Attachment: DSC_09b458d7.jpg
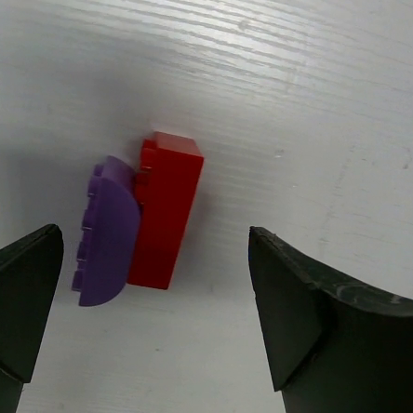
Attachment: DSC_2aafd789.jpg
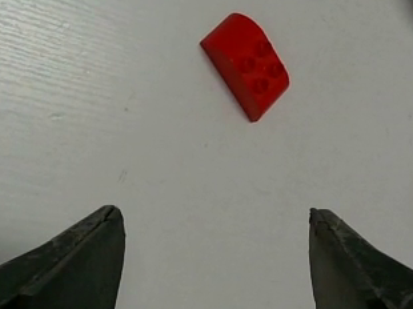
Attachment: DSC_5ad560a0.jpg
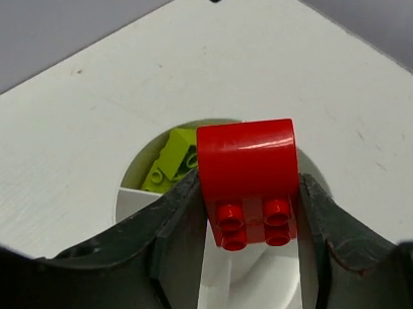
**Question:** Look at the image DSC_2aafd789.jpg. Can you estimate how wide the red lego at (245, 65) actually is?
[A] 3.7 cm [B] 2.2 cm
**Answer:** A

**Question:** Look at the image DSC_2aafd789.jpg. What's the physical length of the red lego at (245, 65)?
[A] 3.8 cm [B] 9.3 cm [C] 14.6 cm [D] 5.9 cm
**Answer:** D

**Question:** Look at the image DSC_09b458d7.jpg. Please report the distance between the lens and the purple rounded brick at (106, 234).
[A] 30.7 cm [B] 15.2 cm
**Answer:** B

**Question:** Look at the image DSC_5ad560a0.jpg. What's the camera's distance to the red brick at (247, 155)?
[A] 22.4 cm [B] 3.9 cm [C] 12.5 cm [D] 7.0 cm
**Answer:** C

